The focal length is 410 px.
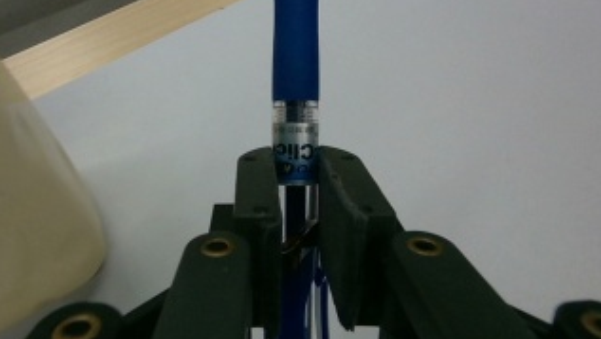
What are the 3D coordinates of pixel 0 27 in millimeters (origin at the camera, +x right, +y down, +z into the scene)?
(-1186, -563, 1492)

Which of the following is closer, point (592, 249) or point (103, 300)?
point (103, 300)

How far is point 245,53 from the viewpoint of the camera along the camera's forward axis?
303 mm

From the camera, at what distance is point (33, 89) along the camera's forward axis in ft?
1.02

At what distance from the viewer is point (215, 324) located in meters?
0.05

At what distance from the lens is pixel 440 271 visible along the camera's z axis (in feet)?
0.21

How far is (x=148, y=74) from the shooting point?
29.0cm

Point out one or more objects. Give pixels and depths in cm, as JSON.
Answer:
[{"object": "blue pen", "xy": [292, 50], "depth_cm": 9.0}]

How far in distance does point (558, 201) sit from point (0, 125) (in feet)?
0.86

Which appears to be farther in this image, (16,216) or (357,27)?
(357,27)

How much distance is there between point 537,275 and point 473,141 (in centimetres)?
8.5

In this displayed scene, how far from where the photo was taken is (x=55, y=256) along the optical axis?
16.2 centimetres

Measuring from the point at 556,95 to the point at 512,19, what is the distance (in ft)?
0.27

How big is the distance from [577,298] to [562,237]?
0.104 feet

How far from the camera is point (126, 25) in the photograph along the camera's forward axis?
359mm

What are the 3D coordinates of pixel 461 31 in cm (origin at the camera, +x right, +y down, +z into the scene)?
(12.2, -10.6, 32.2)

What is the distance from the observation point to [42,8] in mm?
1558
